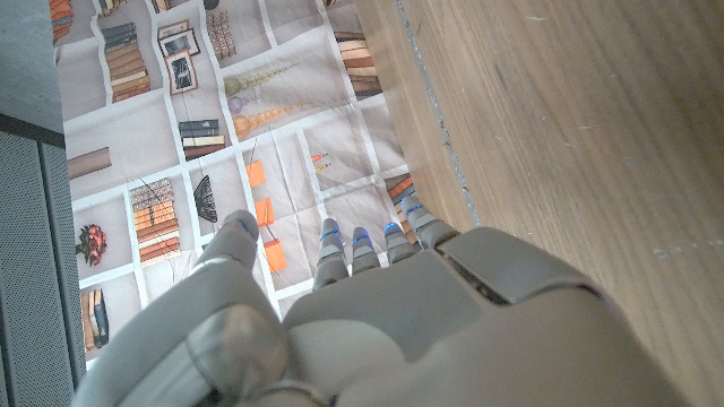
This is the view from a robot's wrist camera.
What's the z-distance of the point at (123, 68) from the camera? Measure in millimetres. The depth is 678 millimetres.
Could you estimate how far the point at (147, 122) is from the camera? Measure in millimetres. Roughly 649 millimetres from the viewpoint.
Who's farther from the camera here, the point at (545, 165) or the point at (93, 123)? The point at (93, 123) lies farther out.
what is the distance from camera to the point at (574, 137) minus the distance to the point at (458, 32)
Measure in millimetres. Estimated -85 millimetres.
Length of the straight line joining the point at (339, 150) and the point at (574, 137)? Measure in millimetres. About 497 millimetres apart.
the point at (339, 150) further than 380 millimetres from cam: yes
